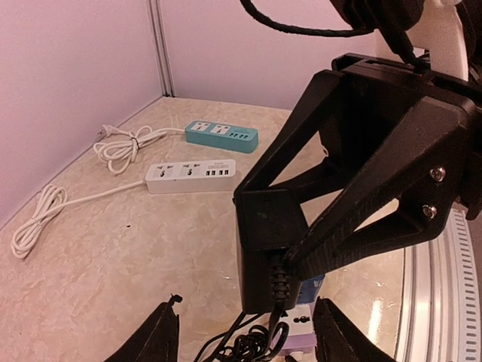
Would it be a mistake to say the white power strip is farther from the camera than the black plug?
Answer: no
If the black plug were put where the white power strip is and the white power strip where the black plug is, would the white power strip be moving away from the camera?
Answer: no
